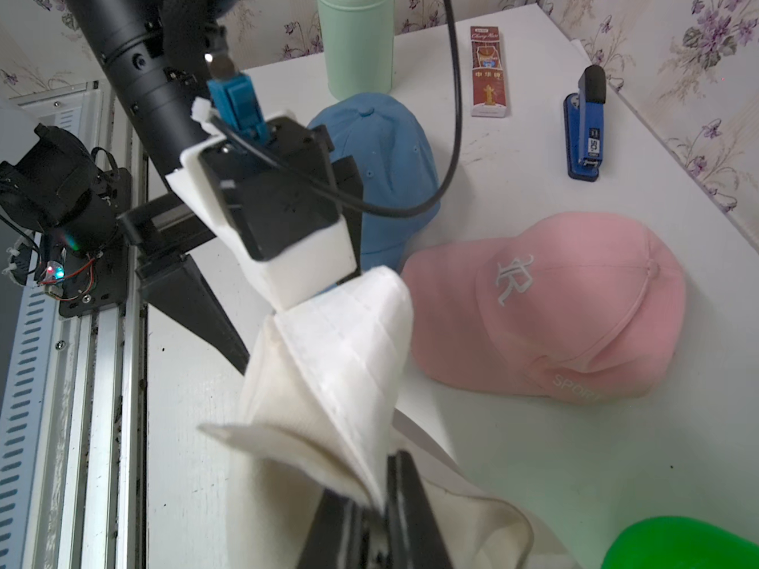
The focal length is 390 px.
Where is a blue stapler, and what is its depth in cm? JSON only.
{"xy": [585, 129], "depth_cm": 50.0}
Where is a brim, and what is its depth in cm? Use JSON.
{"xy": [455, 355], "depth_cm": 38.2}
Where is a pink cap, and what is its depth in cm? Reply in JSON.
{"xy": [550, 312], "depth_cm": 33.5}
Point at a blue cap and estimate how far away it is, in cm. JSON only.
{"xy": [375, 131], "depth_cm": 40.1}
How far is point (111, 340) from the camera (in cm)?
42.6
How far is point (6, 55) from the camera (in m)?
0.581
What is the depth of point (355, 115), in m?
0.415
